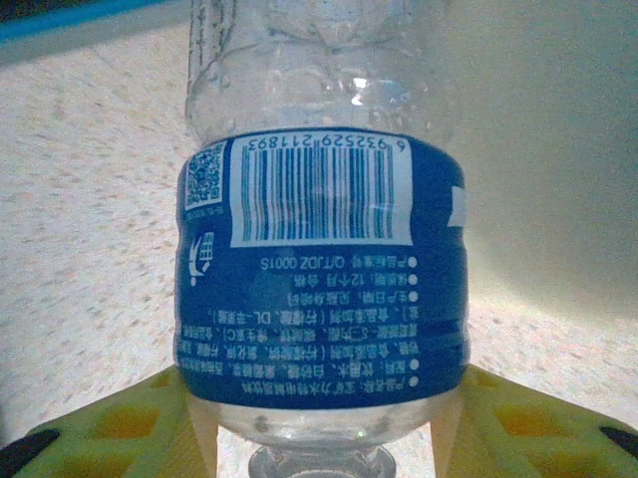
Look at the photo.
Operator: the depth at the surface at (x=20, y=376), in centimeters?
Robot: 21.4 cm
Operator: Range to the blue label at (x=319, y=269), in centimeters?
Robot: 6.6 cm
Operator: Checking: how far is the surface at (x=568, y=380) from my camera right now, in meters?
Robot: 0.214 m
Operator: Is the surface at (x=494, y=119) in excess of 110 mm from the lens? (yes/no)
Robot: yes
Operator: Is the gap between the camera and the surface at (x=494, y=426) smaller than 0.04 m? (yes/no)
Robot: no
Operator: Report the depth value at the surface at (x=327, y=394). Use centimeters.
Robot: 6.5 cm
